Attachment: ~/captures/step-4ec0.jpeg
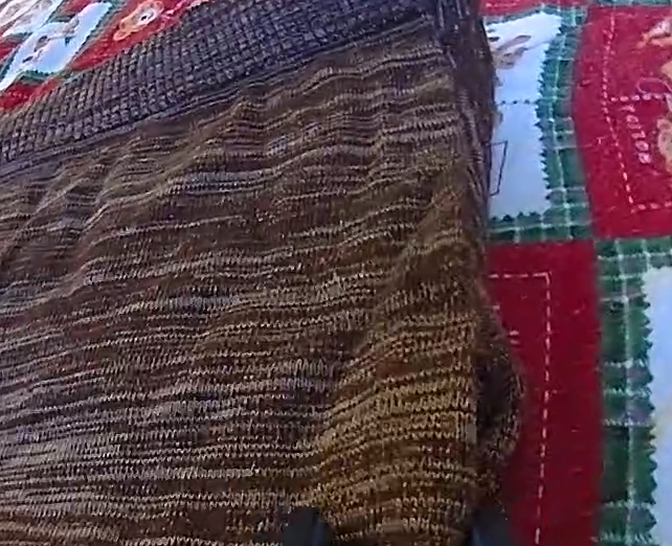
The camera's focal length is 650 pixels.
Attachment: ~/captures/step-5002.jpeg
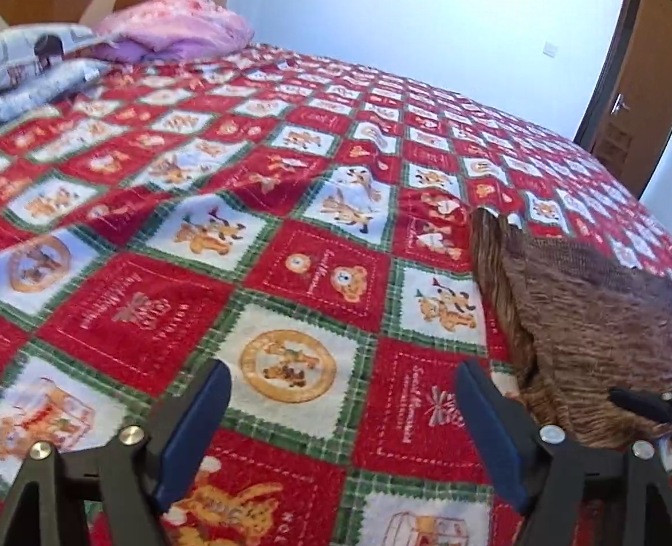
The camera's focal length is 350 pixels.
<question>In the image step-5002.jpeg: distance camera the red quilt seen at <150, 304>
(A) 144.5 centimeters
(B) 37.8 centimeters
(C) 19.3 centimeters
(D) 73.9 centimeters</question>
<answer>(C)</answer>
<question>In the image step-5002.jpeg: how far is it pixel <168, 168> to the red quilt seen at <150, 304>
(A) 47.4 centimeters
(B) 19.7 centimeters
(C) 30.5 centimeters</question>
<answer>(B)</answer>
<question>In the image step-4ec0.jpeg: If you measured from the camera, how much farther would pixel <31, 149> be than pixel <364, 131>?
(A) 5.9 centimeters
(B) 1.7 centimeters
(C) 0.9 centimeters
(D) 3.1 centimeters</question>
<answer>(A)</answer>
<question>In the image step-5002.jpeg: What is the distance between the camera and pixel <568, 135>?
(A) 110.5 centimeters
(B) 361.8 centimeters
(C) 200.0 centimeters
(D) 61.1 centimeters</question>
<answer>(C)</answer>
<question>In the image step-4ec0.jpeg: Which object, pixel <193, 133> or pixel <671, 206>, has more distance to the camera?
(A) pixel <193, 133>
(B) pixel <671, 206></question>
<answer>(A)</answer>
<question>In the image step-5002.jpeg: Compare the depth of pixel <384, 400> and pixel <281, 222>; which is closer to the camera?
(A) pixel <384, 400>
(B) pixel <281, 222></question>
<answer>(A)</answer>
